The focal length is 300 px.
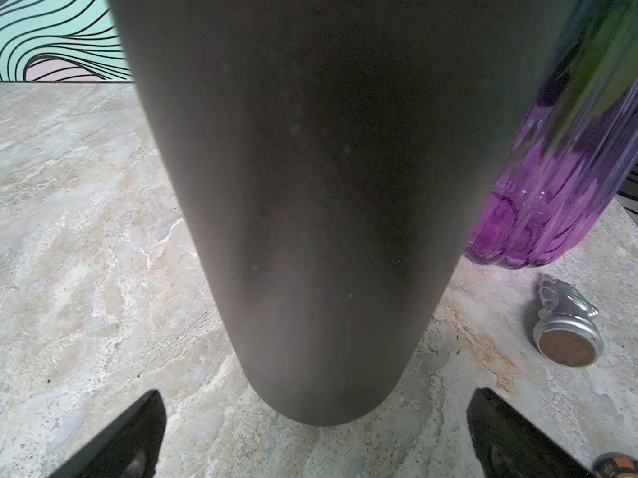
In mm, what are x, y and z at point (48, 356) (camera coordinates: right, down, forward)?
(-159, 65, 176)

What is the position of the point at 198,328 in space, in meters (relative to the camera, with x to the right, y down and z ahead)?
(-0.076, 0.052, 0.190)

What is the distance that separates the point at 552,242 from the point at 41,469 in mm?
306

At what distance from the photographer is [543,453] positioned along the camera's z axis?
7.0 cm

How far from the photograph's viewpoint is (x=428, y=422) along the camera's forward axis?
0.17m

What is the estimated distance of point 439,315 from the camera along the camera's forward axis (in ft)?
0.67

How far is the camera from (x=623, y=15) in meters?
0.12

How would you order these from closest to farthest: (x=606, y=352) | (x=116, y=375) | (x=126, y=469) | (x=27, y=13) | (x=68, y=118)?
1. (x=126, y=469)
2. (x=116, y=375)
3. (x=606, y=352)
4. (x=68, y=118)
5. (x=27, y=13)

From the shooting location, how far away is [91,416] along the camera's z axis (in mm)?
159

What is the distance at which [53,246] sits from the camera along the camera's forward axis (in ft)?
0.73

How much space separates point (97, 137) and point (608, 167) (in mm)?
411

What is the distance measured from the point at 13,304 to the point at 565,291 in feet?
1.18

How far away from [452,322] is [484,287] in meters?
0.04

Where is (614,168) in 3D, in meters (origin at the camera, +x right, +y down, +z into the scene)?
(0.156, -0.035, 0.164)

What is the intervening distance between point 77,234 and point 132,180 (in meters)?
0.06

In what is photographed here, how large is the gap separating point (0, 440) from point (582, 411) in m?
0.31

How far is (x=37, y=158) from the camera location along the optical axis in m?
0.28

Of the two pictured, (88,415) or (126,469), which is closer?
(126,469)

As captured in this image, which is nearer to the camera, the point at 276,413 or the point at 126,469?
the point at 126,469

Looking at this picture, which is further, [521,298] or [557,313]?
[521,298]

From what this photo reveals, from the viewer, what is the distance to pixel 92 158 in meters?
0.28

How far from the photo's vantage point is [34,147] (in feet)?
0.96

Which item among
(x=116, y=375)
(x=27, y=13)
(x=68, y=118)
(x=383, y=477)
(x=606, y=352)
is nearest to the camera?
(x=383, y=477)
